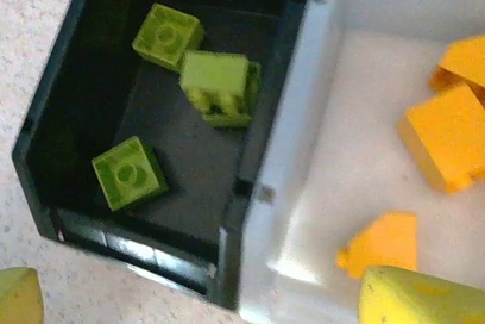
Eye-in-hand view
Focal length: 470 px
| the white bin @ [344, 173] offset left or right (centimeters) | right by 8.1 |
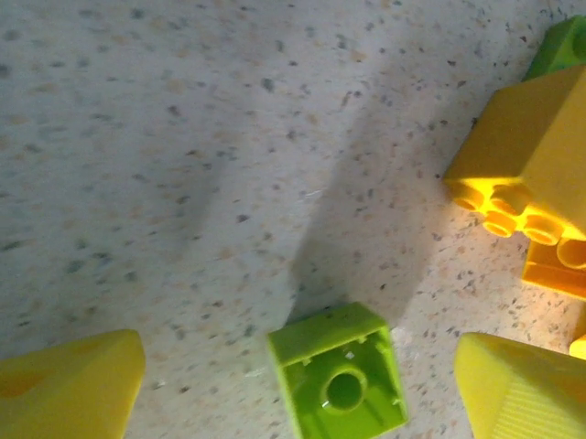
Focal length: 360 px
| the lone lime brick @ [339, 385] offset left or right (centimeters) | right by 1.2 |
